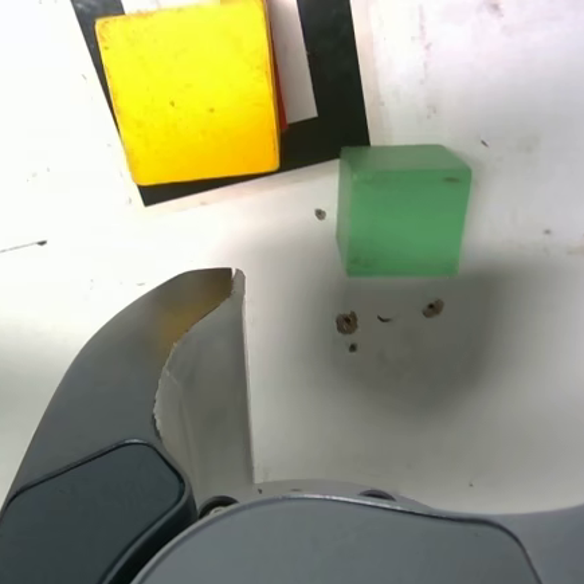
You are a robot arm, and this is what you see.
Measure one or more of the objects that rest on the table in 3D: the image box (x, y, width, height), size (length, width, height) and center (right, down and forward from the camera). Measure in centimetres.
green cube: [337, 145, 134, 132], [4.2, 3.9, 4.2], [3.8, -3.3, 20.7] cm

